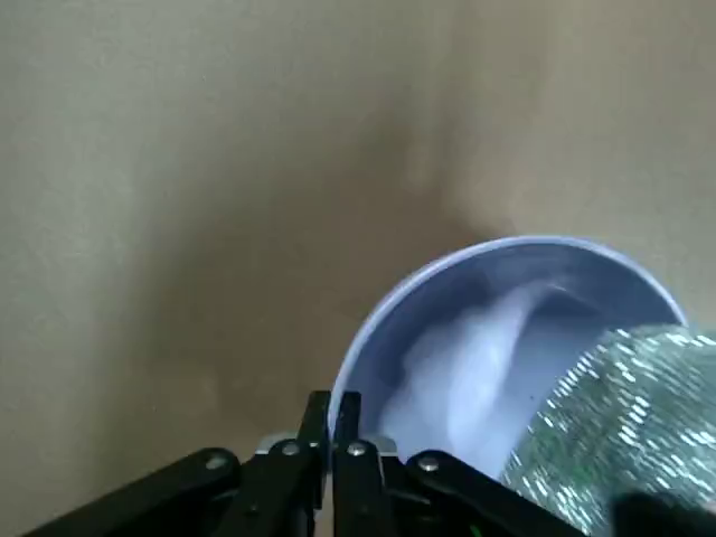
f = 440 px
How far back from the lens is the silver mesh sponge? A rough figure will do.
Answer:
126 mm.
